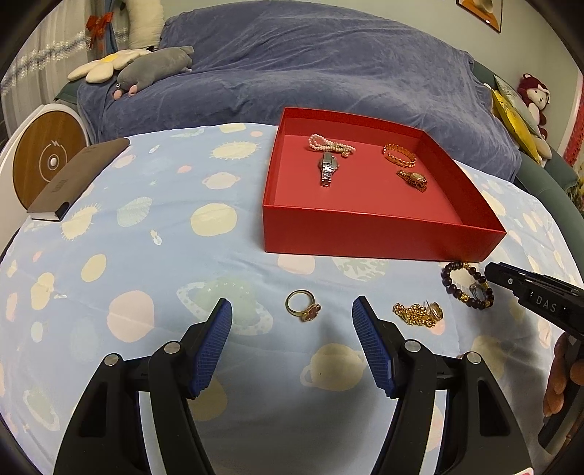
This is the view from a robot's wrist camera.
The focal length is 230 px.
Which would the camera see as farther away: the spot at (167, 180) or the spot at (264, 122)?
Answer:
The spot at (264, 122)
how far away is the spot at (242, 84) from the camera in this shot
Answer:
65.4cm
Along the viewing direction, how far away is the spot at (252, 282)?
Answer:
16.4cm
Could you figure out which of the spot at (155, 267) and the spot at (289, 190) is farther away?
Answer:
The spot at (289, 190)
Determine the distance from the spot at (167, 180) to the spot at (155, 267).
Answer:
13.1cm
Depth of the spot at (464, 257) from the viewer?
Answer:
18.5cm
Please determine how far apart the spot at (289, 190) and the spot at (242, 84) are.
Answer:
69.3cm
